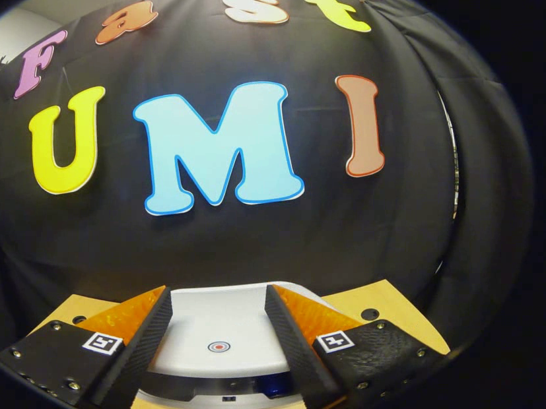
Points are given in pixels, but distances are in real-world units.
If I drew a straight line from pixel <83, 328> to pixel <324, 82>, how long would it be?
approximately 57.3 cm
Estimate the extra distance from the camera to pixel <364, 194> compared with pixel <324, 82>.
approximately 11.6 cm
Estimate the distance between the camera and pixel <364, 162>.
approximately 49.3 cm
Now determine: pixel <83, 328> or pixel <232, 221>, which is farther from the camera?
pixel <232, 221>
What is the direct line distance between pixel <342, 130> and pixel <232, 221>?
approximately 34.7 cm
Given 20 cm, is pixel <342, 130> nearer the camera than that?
no
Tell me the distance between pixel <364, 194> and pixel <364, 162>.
approximately 9.5 cm
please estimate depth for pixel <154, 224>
approximately 40.6 cm
